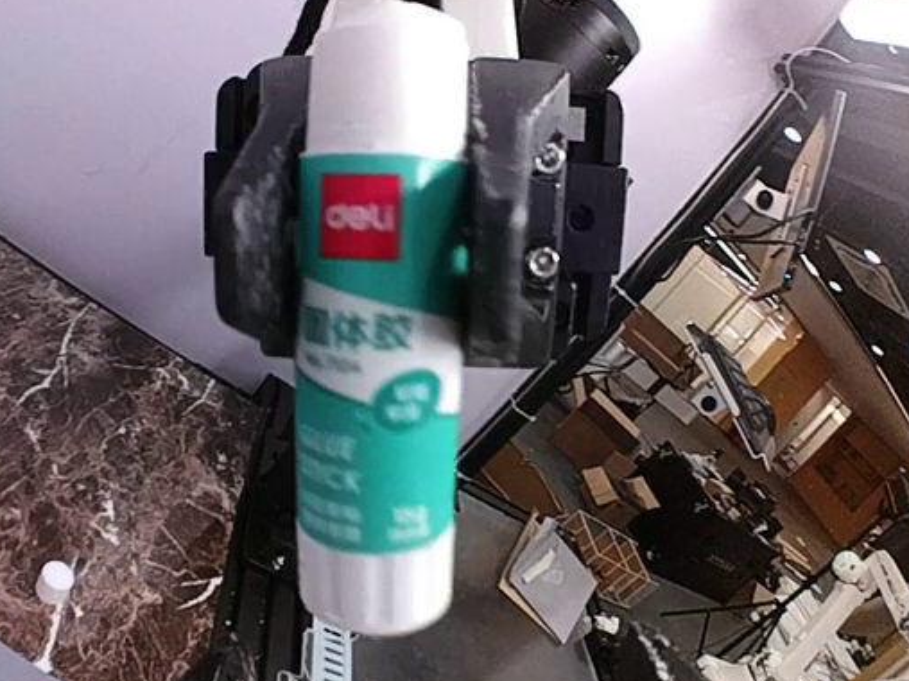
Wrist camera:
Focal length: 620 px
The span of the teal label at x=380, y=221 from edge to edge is 20 millimeters.
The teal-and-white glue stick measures 20 millimeters across.
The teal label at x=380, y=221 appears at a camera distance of 69 millimeters.
